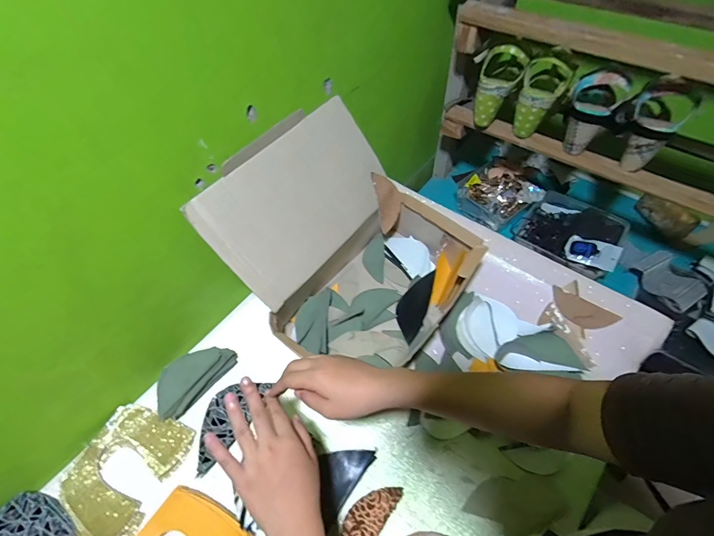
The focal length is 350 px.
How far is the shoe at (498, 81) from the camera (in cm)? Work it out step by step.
Edge pixels: (524, 51), (474, 124)
Real size across the view: about 17.8 cm
Size in the image = sqrt((524 - 474)^2 + (124 - 51)^2) = 88 px
Depth = focal length * real size / size in the image = 350 * 17.8 / 88 = 70.8 cm
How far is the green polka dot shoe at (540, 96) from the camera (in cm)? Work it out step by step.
Edge pixels: (558, 58), (518, 138)
Real size across the view: about 17.0 cm
Size in the image = sqrt((558 - 518)^2 + (138 - 58)^2) = 89 px
Depth = focal length * real size / size in the image = 350 * 17.0 / 89 = 66.9 cm
